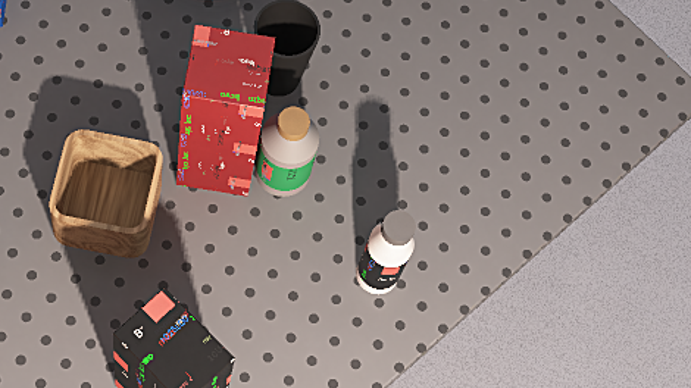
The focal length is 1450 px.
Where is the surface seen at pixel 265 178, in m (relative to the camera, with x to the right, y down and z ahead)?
(-0.080, -0.015, 1.440)

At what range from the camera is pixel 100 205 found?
1431 mm

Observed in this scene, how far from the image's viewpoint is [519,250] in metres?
1.48

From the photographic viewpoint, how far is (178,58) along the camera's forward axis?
1.51 meters

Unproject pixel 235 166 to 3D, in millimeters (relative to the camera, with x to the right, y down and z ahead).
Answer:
(-105, -26, 1394)

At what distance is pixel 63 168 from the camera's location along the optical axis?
1.37m

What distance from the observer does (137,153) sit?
4.622ft

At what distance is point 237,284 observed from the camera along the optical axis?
1422 millimetres

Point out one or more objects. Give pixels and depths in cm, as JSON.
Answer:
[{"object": "box", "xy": [222, 109], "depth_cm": 128.2}]

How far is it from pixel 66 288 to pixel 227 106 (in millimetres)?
266

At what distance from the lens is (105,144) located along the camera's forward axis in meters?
1.40

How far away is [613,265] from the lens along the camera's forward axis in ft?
7.39

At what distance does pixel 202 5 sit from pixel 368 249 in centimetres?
34.9
